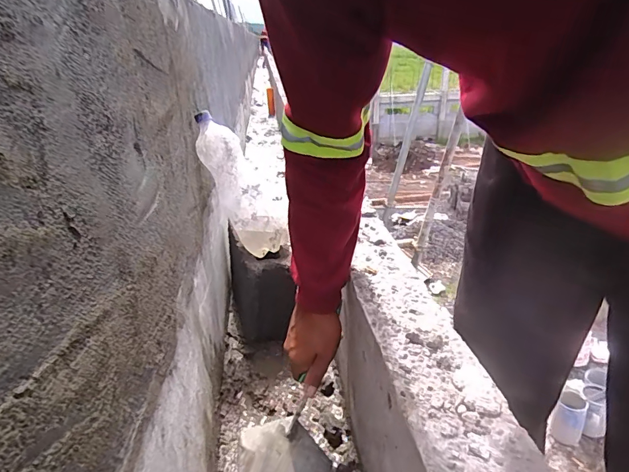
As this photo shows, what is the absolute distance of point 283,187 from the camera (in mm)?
1986

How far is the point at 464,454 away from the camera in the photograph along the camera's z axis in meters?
0.31

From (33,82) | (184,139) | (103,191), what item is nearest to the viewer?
(33,82)

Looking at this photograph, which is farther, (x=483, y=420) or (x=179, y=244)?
(x=179, y=244)

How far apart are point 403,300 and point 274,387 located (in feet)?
1.29

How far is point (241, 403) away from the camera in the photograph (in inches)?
29.90

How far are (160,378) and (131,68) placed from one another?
360 millimetres

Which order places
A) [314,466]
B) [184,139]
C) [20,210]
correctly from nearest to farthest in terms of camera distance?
[20,210]
[314,466]
[184,139]

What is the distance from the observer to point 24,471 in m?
0.21

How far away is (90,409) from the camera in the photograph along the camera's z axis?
0.29 metres

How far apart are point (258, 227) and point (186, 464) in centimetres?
52.1

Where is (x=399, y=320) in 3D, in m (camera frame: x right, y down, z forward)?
(0.097, 0.096, 0.469)

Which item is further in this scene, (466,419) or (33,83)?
(466,419)

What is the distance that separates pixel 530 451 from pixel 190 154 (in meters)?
0.71

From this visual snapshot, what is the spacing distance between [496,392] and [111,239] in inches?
14.30

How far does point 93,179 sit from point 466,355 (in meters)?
0.38

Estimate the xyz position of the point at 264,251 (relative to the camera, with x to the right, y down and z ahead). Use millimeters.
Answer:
(-107, 32, 871)

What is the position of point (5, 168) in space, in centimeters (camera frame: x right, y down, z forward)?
(-17.8, -3.9, 23.7)

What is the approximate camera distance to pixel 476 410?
0.34 meters

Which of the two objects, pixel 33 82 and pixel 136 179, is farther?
pixel 136 179

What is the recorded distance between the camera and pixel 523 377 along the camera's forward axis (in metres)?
0.55

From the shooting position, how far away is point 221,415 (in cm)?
72.1

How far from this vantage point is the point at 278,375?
0.81m
